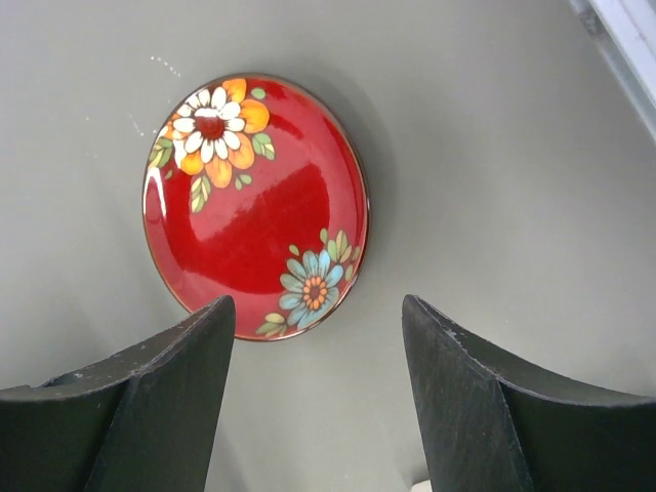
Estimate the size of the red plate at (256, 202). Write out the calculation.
Physical size: about 15.5 cm
Opposite edges: (255, 75), (255, 339)
Apparent size = 339 - 75 = 264 px
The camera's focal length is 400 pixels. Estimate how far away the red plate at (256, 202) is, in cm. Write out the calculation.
Distance from the camera = focal length * physical size / apparent size = 400 * 15.5 / 264 = 23.5 cm
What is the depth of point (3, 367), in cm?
38.9
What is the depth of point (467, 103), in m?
0.20
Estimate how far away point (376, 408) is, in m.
0.24
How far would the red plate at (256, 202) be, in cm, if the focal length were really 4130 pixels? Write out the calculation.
Distance from the camera = focal length * physical size / apparent size = 4130 * 15.5 / 264 = 242.5 cm
